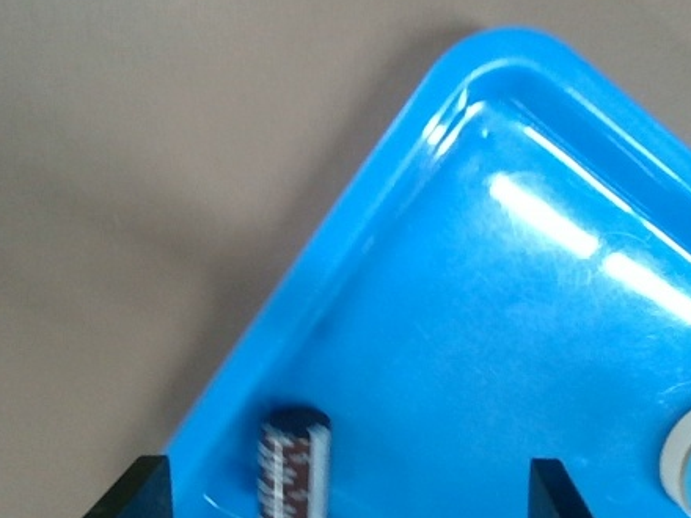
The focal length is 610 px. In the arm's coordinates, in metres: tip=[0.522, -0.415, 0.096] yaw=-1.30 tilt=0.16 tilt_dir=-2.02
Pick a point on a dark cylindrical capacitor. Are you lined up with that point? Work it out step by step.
Dark cylindrical capacitor: at (294, 452)
Where the gripper would land: (335, 363)
Offset right in the image: about -0.018 m
Offset up in the image: about -0.027 m
Image right, in the arm's axes = (cos(yaw), sin(yaw)) = (cos(-1.30), sin(-1.30)) = (0.267, -0.964)
Image up, in the arm's axes = (-sin(yaw), cos(yaw)) = (0.964, 0.267)
Move = offset right * image right + offset up * image up = -0.018 * (0.267, -0.964) + (-0.027) * (0.964, 0.267) = (-0.031, 0.010) m
New position = tip + move = (0.522, -0.415) + (-0.031, 0.010) = (0.491, -0.405) m
Distance to move = sqrt((-0.031)^2 + 0.010^2) = 0.033 m
Lined up (within 0.02 m)? 0.033 >= 0.02, so no
